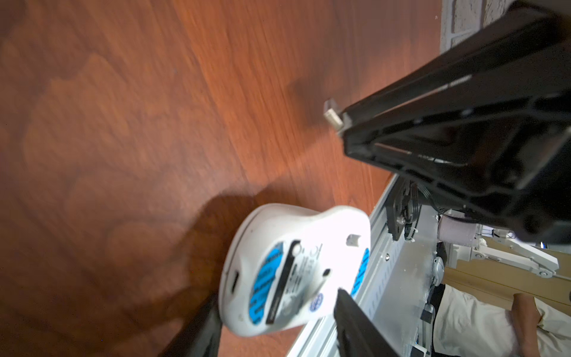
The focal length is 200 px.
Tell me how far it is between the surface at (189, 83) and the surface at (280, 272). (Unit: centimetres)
about 8.0 centimetres
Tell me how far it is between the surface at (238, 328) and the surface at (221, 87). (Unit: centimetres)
about 9.4 centimetres
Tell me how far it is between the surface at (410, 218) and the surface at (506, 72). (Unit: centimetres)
about 27.6 centimetres
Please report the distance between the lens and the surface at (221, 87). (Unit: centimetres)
about 8.5 centimetres
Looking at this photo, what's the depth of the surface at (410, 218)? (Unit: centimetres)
about 30.3 centimetres
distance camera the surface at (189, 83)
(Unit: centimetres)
about 7.6 centimetres
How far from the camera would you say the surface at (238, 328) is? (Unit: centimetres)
about 8.1 centimetres
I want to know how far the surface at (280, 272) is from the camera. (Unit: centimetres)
about 8.7 centimetres
